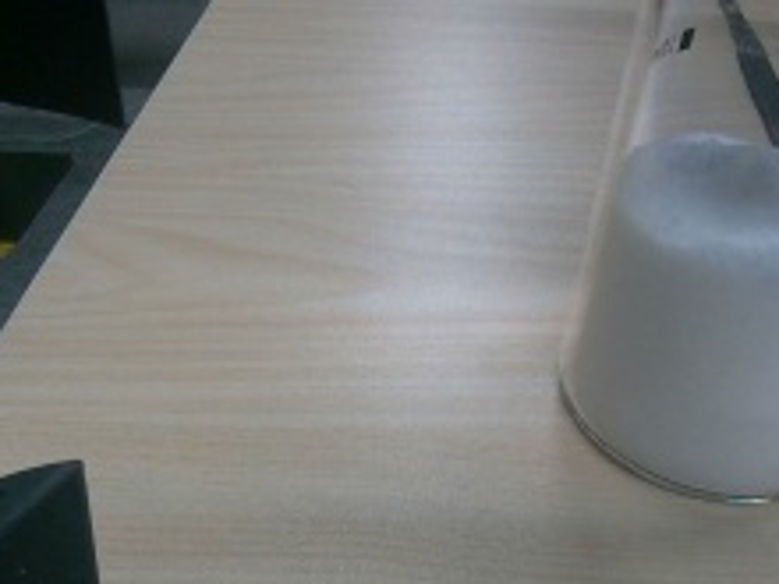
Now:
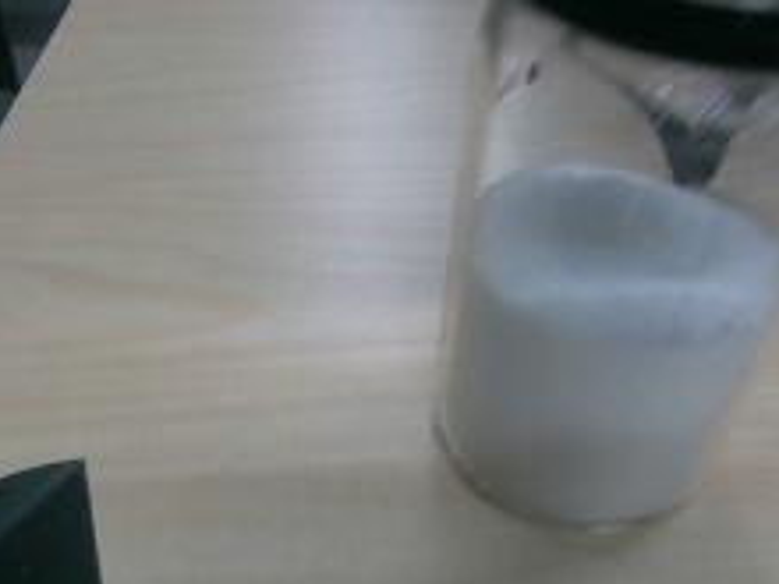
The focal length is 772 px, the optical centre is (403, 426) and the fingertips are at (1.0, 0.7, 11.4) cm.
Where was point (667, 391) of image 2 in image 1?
out of view
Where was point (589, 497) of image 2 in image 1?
[724, 463]
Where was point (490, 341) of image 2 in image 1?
[633, 290]
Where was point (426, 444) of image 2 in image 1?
[552, 411]
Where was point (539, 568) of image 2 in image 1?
[665, 534]
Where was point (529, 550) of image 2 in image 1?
[655, 516]
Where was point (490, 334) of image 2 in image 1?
[634, 283]
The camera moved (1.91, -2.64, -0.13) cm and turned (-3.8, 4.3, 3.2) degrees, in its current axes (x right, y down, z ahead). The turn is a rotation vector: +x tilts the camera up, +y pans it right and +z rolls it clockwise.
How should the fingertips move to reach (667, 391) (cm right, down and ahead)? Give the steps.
Match in image 1: out of view, so can't triangulate
Depth ≈ 17.1 cm
Right of the camera = (x - centre x) · depth / focal length = (667 - 403) · 17.1 / 772 = 5.8 cm
Down from the camera = (y - centre y) · depth / focal length = (391 - 426) · 17.1 / 772 = -0.8 cm
From the fingertips = (right, down, depth) - fingertips = (5.8, -0.8, 17.1) - (1.0, 0.7, 11.4) = (4.8, -1.5, 5.7) cm
Between the fingers? no
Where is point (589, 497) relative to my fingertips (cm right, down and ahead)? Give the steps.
Match in image 1: (724, 463)
Lens distortion: small
With the camera's turn undone = (724, 463) rotated by (3.8, -4.3, -3.2) degrees = (658, 396)
Disparity in y = 396 - 497 = -101 px
Pixels from centre = 396 - 426 = -30 px
Depth = (focal length · move down - pixels from centre · move ahead) / disparity = (772 · (-2.64) - (-30) · (-0.13)) / (-101) = (-2038.08 - 3.9) / (-101) = -2041.98 / (-101) = 20.2 cm
Right of the camera = (x - centre x) · depth / focal length = (589 - 403) · 20.2 / 772 = 4.9 cm
Down from the camera = (y - centre y) · depth / focal length = (497 - 426) · 20.2 / 772 = 1.9 cm
From the fingertips = (right, down, depth) - fingertips = (4.9, 1.9, 20.2) - (1.0, 0.7, 11.4) = (3.9, 1.2, 8.8) cm
Between the fingers? no
